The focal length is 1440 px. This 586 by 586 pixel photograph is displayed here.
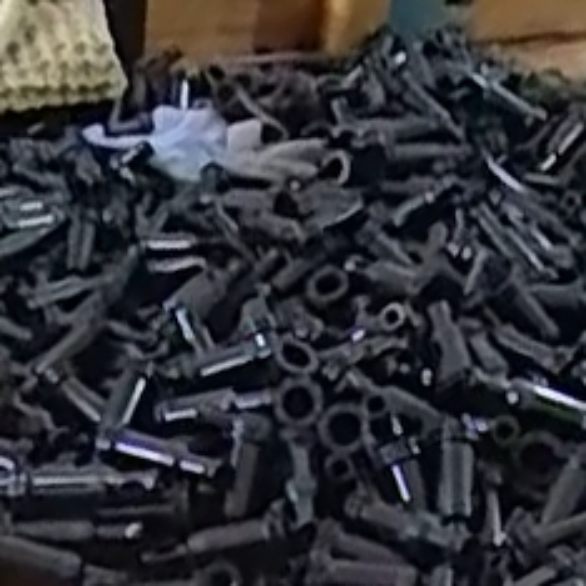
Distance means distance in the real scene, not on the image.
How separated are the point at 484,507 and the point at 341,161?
0.369 m

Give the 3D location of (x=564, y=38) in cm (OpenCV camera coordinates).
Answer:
(27.9, -26.0, 149.5)

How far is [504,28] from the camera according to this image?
1464 mm

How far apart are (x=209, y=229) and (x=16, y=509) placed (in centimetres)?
30.0

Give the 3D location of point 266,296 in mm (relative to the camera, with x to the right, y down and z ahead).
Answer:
(-15, 2, 814)

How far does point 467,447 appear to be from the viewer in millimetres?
628

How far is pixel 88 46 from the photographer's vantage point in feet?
3.450

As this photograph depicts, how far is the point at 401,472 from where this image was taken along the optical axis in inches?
24.42

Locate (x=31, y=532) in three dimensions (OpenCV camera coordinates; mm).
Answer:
(-113, 104, 623)

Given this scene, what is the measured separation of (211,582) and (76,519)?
6.8 centimetres

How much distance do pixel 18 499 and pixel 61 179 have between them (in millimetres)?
357

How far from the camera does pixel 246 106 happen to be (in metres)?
0.999

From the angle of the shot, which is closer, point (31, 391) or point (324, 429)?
point (324, 429)

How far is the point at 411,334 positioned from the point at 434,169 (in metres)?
0.246

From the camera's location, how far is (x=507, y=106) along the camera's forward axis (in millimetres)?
1017

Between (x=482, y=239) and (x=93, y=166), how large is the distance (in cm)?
28.7

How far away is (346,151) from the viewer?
3.097 feet

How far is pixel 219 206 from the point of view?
0.911 m

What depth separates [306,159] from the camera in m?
0.939
